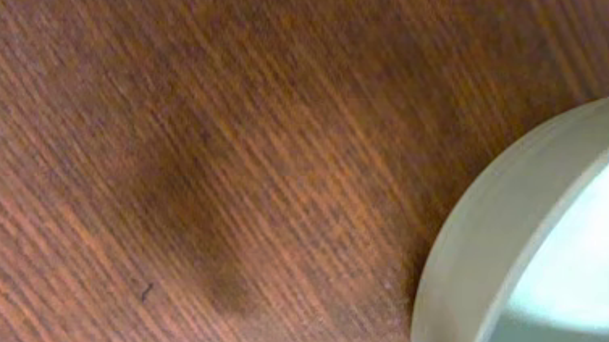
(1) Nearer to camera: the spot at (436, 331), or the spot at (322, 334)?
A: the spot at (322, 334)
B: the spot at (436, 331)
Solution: B: the spot at (436, 331)
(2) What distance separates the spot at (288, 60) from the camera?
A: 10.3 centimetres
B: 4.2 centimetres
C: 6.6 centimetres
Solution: A: 10.3 centimetres
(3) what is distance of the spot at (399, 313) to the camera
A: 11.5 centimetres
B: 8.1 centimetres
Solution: A: 11.5 centimetres
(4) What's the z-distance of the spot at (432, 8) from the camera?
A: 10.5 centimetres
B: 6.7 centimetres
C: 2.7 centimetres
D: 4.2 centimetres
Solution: A: 10.5 centimetres
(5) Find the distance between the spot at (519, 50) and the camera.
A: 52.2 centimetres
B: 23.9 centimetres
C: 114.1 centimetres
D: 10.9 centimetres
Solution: D: 10.9 centimetres
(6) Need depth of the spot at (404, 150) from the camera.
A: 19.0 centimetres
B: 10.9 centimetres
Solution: B: 10.9 centimetres
